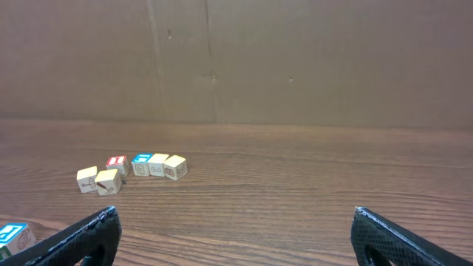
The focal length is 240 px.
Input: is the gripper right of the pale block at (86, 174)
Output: yes
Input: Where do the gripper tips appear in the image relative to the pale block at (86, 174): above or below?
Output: below
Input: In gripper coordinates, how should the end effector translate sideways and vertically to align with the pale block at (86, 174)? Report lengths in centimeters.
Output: 25.5 centimeters to the left, 16.3 centimeters down
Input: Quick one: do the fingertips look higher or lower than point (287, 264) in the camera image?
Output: higher
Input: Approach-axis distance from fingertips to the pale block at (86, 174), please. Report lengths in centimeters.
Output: roughly 26.6 centimeters
